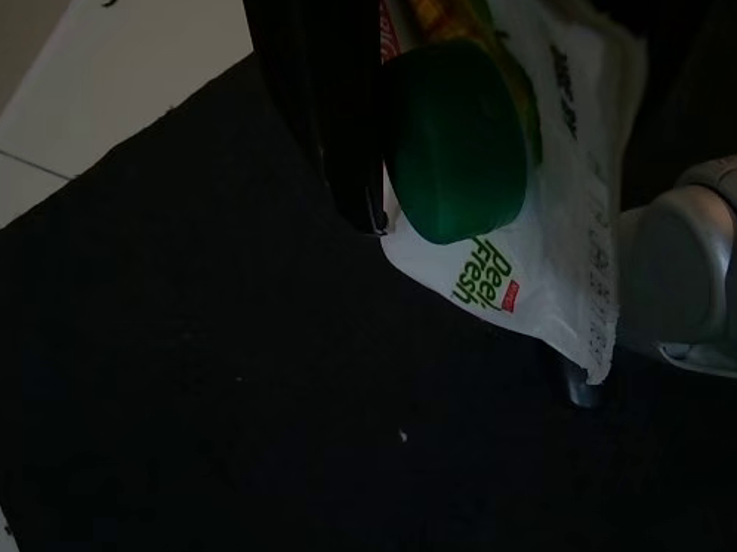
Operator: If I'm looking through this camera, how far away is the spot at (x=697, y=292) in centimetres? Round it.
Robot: 28 centimetres
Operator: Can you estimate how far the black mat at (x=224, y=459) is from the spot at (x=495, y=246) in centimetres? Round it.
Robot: 54 centimetres
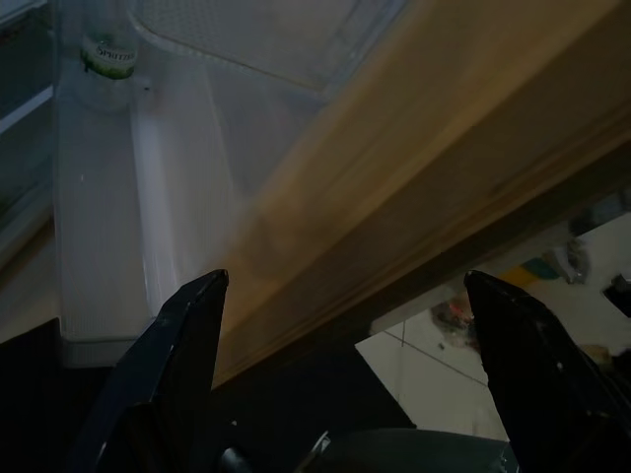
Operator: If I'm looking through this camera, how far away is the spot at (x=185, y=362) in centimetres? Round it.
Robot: 7 centimetres
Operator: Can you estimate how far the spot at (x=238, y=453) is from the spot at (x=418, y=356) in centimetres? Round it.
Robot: 48 centimetres
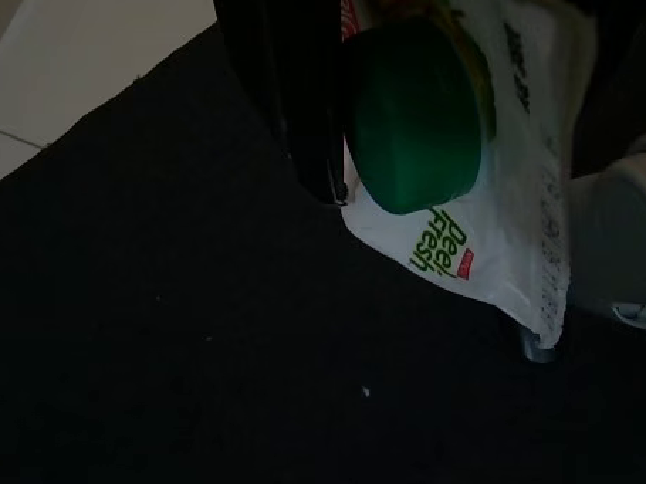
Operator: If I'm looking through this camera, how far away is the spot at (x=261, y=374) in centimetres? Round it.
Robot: 58 centimetres
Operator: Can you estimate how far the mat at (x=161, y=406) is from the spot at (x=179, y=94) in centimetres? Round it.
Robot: 37 centimetres
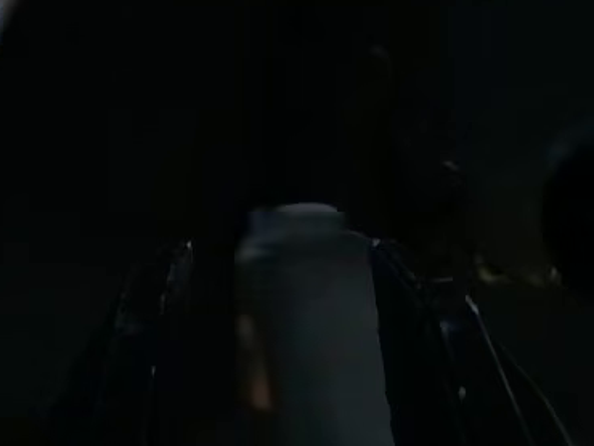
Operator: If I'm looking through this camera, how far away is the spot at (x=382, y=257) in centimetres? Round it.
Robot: 10 centimetres
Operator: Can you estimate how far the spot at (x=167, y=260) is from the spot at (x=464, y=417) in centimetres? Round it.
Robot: 5 centimetres
